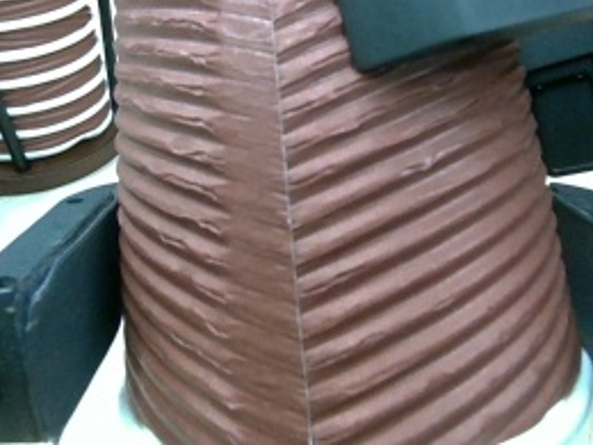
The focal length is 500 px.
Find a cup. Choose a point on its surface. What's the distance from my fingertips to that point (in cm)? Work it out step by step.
Where the fingertips would meet: at (336, 204), depth ≈ 11.4 cm
Cup: at (325, 195), depth ≈ 5.6 cm
Ahead = object depth - fingertip depth = 5.6 - 11.4 = -5.8 cm
Right of the fingertips ≈ -0.6 cm
Down from the fingertips ≈ -0.5 cm
Straight-line distance = √(ahead² + right² + down²) = √((-5.8)² + (-0.6)² + (-0.5)²) = 5.9 cm
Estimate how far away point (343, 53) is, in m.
0.054
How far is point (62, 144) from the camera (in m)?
0.262
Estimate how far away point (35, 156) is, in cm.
25.8
